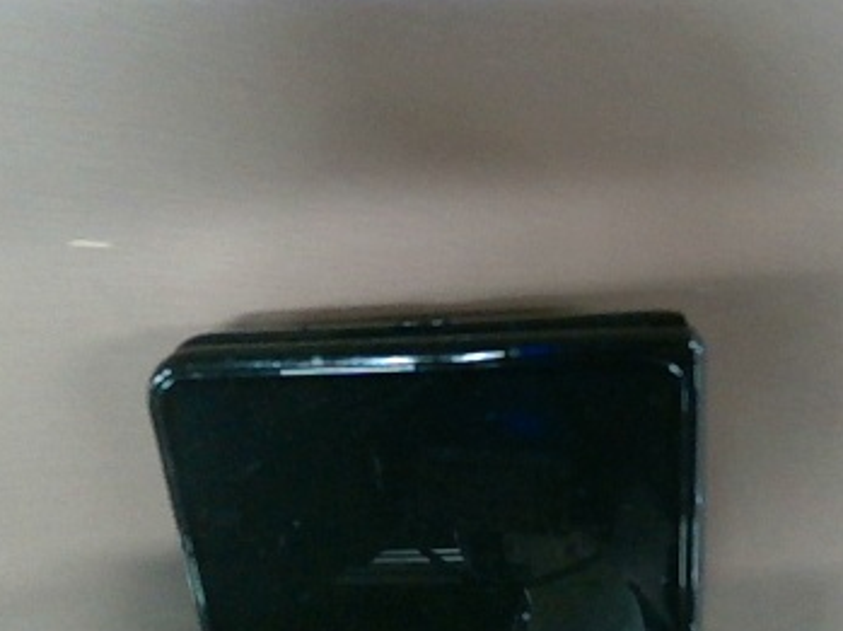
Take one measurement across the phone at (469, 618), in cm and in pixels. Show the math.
Actual size: about 7.0 cm
Opposite edges: (203, 624), (696, 614)
Size in the image = sqrt((696 - 203)^2 + (624 - 614)^2) = 493 px
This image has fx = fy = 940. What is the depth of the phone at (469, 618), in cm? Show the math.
Distance from the camera = focal length * actual size / size in the image = 940 * 7.0 / 493 = 13.3 cm
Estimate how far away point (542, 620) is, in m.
0.131
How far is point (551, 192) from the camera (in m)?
0.128
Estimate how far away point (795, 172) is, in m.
0.127
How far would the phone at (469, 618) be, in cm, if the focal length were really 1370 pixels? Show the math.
Distance from the camera = focal length * actual size / size in the image = 1370 * 7.0 / 493 = 19.5 cm
